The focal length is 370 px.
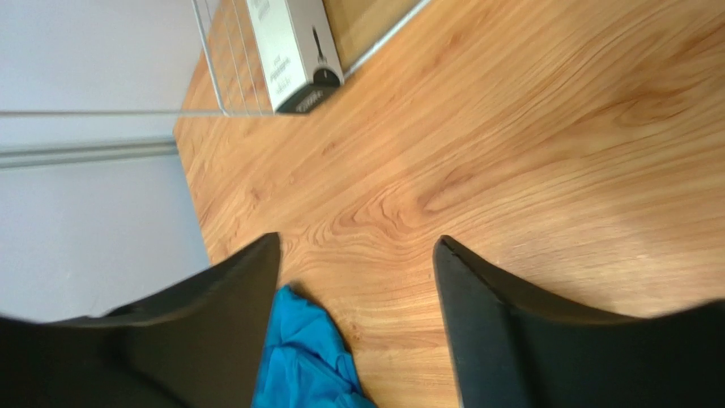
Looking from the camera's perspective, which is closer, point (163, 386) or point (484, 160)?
point (163, 386)

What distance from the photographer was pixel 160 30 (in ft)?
1.555

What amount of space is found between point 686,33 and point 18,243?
0.817m

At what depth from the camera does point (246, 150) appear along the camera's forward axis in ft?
1.565

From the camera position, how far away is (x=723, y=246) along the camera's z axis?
0.142m

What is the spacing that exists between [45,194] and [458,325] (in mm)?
761

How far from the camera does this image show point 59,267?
601 mm

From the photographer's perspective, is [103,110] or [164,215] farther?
[164,215]

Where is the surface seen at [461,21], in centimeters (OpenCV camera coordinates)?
(6.1, -10.6, 21.2)

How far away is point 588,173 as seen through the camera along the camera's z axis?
174 millimetres

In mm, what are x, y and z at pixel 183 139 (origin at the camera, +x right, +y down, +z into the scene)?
(-331, -121, 691)

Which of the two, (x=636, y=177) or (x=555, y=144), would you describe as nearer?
(x=636, y=177)

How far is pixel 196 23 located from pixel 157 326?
52.8 cm

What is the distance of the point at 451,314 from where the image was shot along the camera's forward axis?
12.2 cm

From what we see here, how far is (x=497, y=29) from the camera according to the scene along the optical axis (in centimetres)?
19.6

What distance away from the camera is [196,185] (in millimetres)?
676

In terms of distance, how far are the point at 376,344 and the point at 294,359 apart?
12.5cm
